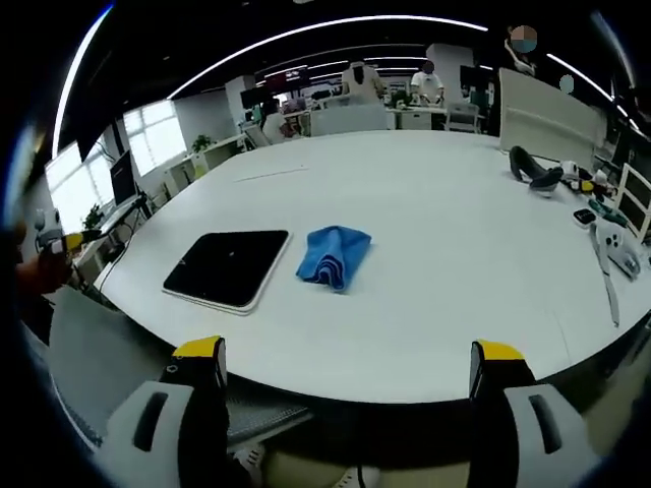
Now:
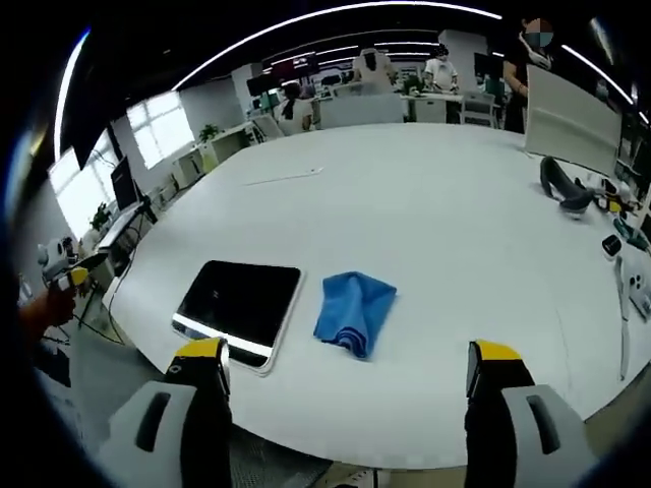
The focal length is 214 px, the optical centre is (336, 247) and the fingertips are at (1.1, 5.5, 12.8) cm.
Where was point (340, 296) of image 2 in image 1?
[321, 245]
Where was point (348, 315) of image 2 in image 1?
[327, 251]
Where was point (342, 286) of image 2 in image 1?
[324, 237]
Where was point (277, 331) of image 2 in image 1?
[262, 279]
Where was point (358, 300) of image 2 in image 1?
[337, 245]
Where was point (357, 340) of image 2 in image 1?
[335, 268]
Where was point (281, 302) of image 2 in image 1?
[268, 257]
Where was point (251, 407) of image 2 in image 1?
[233, 347]
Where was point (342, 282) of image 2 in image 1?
[324, 234]
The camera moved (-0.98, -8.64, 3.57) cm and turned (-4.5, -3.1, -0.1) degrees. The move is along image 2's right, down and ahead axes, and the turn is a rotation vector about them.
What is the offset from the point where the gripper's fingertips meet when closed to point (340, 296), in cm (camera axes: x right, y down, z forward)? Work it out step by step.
Match in image 1: (321, 245)
Lens distortion: small
With the camera's turn undone = (321, 245) rotated by (4.5, 3.1, 0.1) degrees = (333, 228)
Disparity in y = 228 − 296 = -68 px
Pixels from centre = 228 − 247 = -19 px
Depth = (focal length × move down − pixels from centre × move ahead) ÷ disparity = (214 × (-8.64) − (-19) × 3.57) ÷ (-68) = (-1848.96 − (-67.83)) ÷ (-68) = -1781.13 ÷ (-68) = 26.2 cm
Right of the camera = (x − centre x) × depth ÷ focal length = (340 − 336) × 26.2 ÷ 214 = 0.5 cm
Down from the camera = (y − centre y) × depth ÷ focal length = (296 − 247) × 26.2 ÷ 214 = 6.0 cm
From the fingertips = (right, down, depth) − fingertips = (0.5, 6.0, 26.2) − (1.1, 5.5, 12.8) = (-0.6, 0.5, 13.4) cm
Between the fingers? no
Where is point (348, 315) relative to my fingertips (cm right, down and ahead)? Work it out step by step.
Match in image 1: (327, 251)
Lens distortion: small
With the camera's turn undone = (327, 251) rotated by (4.5, 3.1, 0.1) degrees = (339, 234)
Disparity in y = 234 − 315 = -81 px
Pixels from centre = 234 − 247 = -13 px
Depth = (focal length × move down − pixels from centre × move ahead) ÷ disparity = (214 × (-8.64) − (-13) × 3.57) ÷ (-81) = (-1848.96 − (-46.41)) ÷ (-81) = -1802.55 ÷ (-81) = 22.3 cm
Right of the camera ≈ 1.2 cm
Down from the camera ≈ 7.3 cm
From the fingertips = (right, down, depth) − fingertips = (1.2, 7.3, 22.3) − (1.1, 5.5, 12.8) = (0.1, 1.8, 9.5) cm
Between the fingers? no
